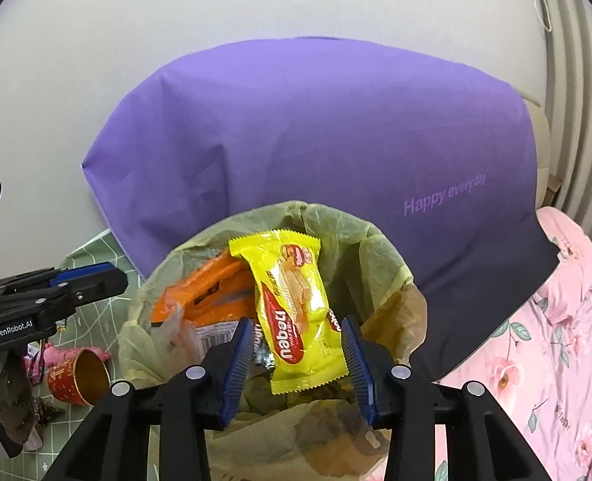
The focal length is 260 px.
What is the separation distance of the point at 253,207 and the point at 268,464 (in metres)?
0.241

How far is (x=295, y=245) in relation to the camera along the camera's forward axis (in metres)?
0.198

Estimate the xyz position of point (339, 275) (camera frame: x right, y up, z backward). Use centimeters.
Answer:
(3.8, -3.0, -21.8)

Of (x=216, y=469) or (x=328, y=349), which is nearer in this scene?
(x=216, y=469)

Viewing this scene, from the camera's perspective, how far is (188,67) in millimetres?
250

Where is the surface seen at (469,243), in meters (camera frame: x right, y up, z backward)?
(0.399, 0.000, -0.500)

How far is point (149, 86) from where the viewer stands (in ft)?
0.807

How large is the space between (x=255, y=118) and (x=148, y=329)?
23.2 cm

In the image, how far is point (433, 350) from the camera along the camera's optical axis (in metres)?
0.365

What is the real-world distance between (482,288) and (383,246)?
1.496 ft

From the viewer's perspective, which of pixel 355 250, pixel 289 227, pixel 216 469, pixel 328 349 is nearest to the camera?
pixel 216 469

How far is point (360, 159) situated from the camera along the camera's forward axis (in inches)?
12.20

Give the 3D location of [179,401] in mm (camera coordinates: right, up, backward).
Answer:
(-34, -45, -58)

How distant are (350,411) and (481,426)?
6.6 centimetres

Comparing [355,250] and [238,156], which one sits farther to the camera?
[238,156]

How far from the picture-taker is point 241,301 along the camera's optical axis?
18.5 centimetres

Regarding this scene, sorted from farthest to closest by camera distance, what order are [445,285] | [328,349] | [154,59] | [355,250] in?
[445,285], [154,59], [355,250], [328,349]

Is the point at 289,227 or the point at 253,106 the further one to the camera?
the point at 253,106

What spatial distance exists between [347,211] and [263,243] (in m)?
0.169

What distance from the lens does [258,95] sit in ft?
0.844

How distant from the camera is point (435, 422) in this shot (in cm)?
5.9

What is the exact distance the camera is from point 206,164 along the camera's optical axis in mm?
271

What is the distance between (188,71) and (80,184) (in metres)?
0.237
